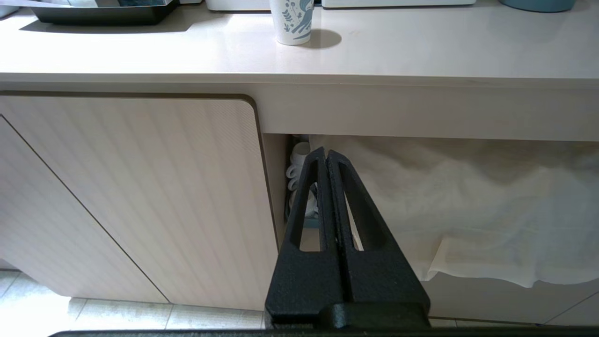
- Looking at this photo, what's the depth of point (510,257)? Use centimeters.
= 71.5
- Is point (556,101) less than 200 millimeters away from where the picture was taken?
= no
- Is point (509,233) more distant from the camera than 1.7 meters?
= no
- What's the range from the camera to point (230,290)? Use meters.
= 0.920
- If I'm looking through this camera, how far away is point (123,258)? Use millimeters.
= 826
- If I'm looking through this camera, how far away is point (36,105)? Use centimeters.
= 46.5
